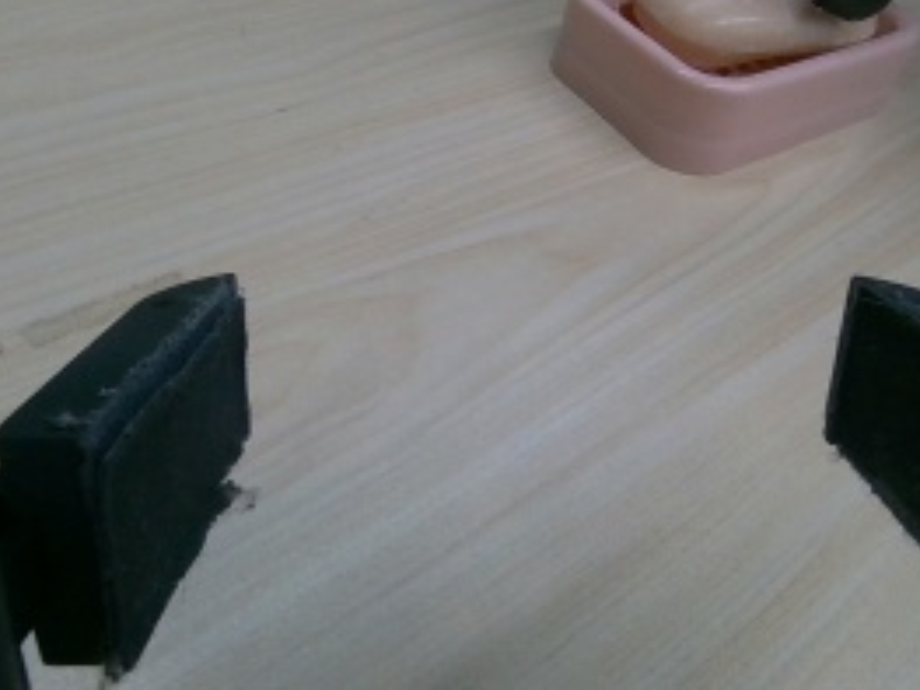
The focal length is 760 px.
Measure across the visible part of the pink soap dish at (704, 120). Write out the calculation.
Physical size ≈ 12.6 cm
Opposite edges: (560, 42), (875, 109)
Apparent size = √((875 − 560)² + (109 − 42)²) = 322 px
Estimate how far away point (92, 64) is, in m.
0.260
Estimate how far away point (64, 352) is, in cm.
18.3
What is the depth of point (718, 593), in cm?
16.2
